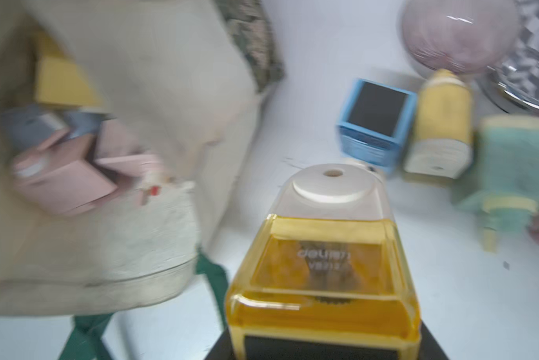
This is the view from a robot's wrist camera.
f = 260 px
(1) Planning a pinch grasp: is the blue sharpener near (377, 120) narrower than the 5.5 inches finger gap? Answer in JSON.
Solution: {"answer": true}
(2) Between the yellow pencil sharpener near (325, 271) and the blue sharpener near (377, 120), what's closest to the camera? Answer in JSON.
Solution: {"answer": "yellow pencil sharpener"}
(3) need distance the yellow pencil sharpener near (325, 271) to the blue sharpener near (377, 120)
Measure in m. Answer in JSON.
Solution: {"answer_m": 0.18}
